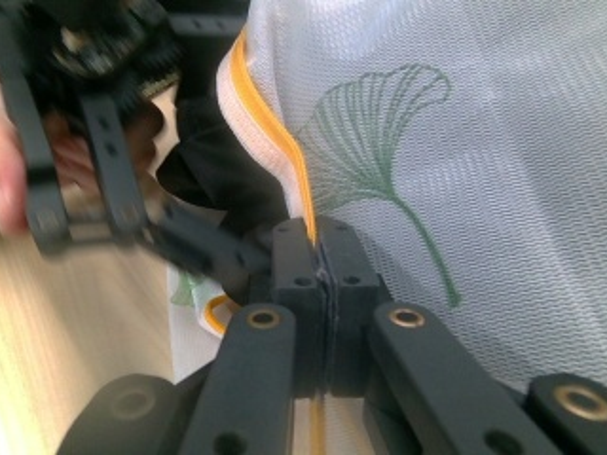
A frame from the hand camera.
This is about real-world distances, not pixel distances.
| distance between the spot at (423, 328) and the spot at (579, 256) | 0.053 metres |
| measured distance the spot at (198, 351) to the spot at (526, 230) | 0.139 metres |
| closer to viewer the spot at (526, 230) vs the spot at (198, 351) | The spot at (526, 230) |
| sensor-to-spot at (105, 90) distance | 0.136 metres |
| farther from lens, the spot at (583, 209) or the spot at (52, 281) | The spot at (52, 281) |
